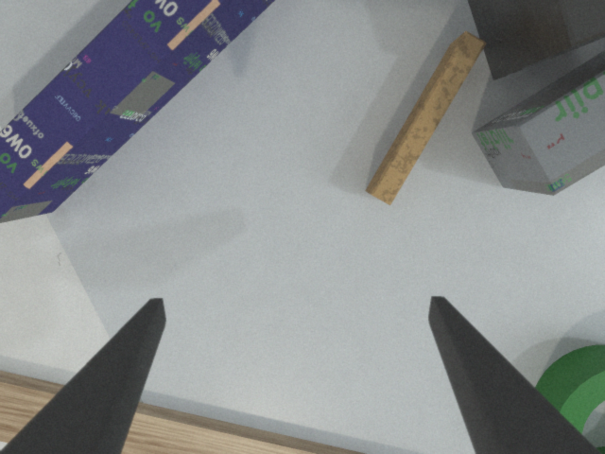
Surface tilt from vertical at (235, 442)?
approx. 90°

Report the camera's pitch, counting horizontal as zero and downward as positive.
approx. 82°

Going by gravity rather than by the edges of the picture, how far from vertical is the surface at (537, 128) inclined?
approx. 90°

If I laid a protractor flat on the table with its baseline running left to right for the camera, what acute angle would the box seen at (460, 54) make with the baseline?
approx. 61°

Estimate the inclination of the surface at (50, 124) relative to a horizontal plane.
approx. 0°

